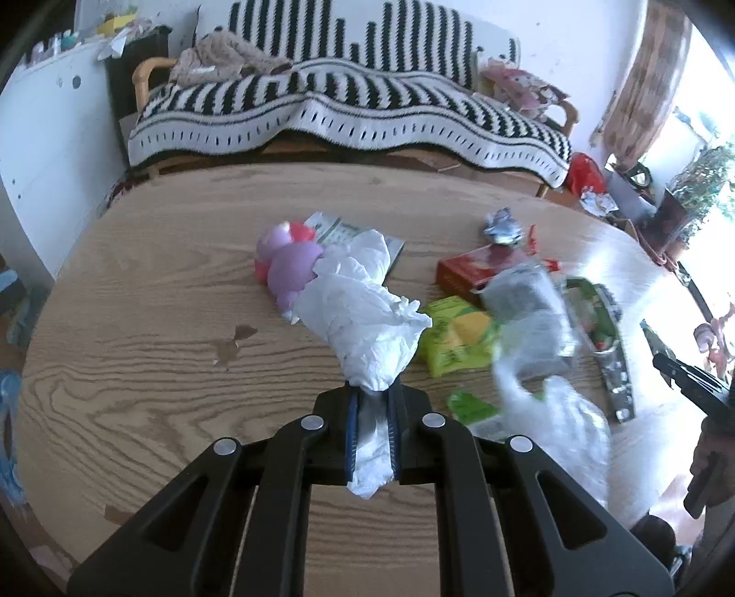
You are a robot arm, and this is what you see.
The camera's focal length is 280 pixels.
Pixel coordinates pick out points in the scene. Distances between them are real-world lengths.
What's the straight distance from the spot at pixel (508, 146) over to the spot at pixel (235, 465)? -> ~108.1 cm
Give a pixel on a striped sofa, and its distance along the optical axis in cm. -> (345, 110), 66.9 cm
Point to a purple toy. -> (290, 267)
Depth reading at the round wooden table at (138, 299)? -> ~21.1 cm
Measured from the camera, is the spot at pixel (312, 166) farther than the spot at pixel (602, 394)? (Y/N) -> Y
